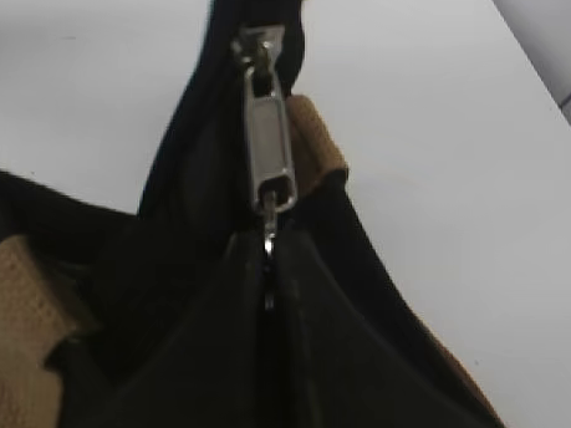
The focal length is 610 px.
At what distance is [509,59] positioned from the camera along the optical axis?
419 millimetres

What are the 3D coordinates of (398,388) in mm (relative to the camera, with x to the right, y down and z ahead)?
(13, 20, 72)

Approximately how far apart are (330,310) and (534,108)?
36.0 centimetres

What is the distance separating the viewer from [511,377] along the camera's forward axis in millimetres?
321

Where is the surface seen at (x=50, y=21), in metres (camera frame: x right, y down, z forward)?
(-0.149, -0.122, 0.378)

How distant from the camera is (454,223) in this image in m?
0.355

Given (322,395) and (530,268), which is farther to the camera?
(530,268)

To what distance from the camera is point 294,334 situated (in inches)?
3.36

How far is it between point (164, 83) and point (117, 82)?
2.8 centimetres

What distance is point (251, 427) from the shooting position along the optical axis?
0.065 m

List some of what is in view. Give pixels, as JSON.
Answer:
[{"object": "zipper", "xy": [266, 138]}]

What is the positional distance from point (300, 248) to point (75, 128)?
0.274 metres

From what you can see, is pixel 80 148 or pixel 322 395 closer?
pixel 322 395

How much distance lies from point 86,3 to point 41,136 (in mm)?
104

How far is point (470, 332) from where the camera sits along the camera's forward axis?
32.9 cm

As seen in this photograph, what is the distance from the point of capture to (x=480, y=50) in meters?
0.419

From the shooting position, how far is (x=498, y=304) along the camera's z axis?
338 millimetres
